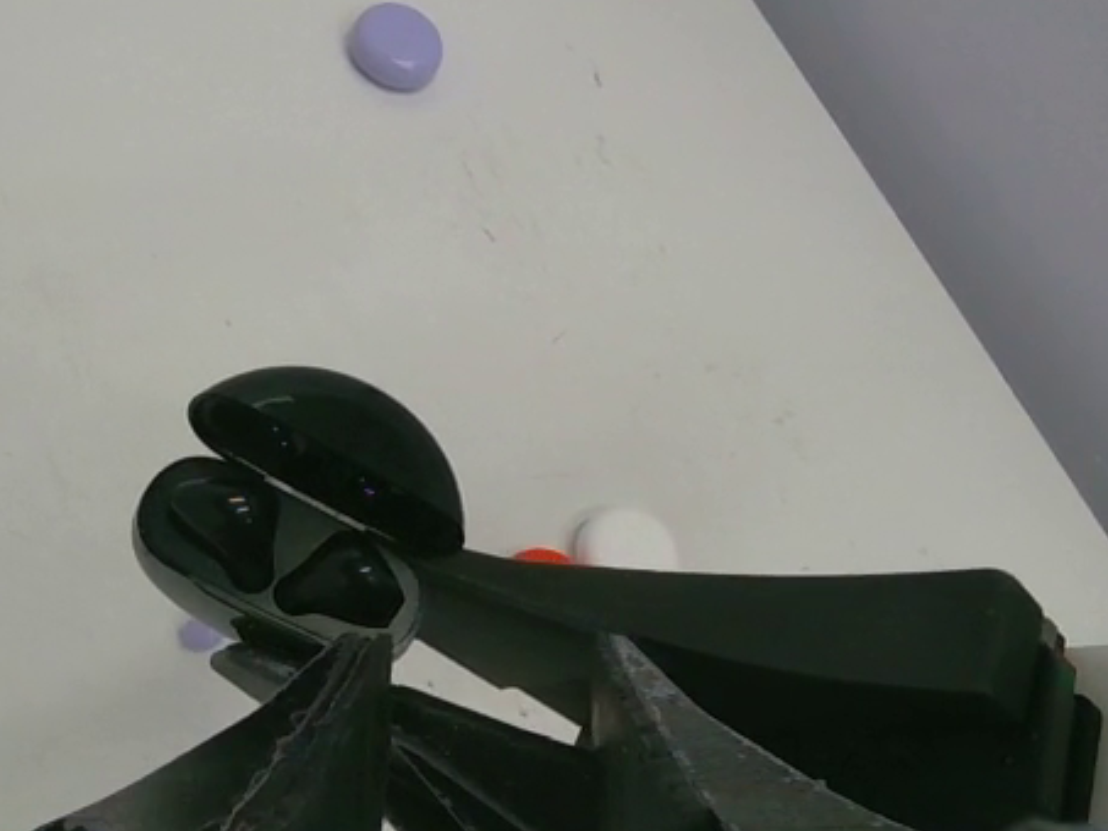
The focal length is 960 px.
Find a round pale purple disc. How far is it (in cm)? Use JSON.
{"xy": [397, 47], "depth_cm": 50.7}
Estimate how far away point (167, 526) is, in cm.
15.3
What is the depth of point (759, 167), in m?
0.597
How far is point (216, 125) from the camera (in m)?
0.473
